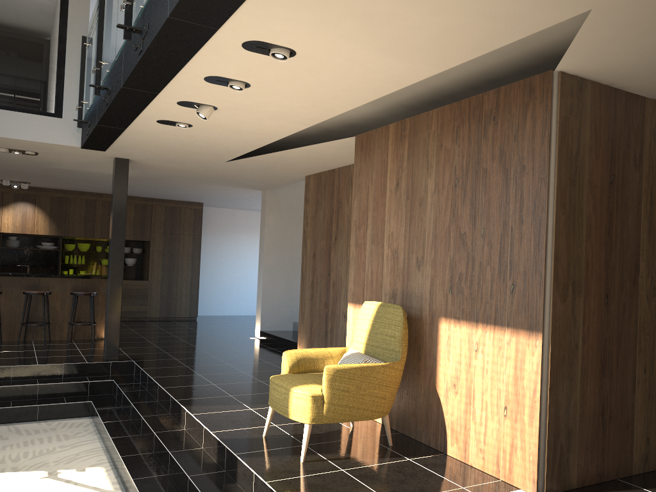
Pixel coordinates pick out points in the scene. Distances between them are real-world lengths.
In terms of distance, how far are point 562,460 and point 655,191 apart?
2033mm

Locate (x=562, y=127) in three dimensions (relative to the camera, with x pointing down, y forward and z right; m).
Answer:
(-0.81, 3.64, 1.50)

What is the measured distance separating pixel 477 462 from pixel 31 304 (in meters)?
7.51

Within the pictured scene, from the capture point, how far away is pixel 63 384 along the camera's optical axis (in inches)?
271

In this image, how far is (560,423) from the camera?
11.9 feet

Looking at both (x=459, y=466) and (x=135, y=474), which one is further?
(x=135, y=474)

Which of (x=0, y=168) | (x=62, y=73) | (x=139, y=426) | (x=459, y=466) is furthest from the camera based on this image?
(x=0, y=168)

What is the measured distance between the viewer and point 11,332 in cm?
873

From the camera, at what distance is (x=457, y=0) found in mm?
2746

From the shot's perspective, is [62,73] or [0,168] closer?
[62,73]

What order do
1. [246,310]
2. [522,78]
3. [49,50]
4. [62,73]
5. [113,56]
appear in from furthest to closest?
[49,50] > [246,310] > [62,73] > [522,78] > [113,56]

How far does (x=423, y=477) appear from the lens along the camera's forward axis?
12.5ft

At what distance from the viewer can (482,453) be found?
13.0 ft

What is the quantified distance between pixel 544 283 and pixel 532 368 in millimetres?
547

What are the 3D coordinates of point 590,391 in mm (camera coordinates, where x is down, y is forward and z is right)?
(914, 3781, 1751)

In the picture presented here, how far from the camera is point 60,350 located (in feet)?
26.7

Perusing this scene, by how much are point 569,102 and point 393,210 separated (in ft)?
5.86

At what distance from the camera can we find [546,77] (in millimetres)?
3639

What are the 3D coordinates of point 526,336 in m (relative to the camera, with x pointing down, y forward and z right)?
(0.53, 3.68, 1.29)

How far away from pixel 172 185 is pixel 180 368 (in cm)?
419

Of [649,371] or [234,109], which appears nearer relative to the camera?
[649,371]

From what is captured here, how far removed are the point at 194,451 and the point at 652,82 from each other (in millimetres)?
4340

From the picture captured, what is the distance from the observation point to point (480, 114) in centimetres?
415
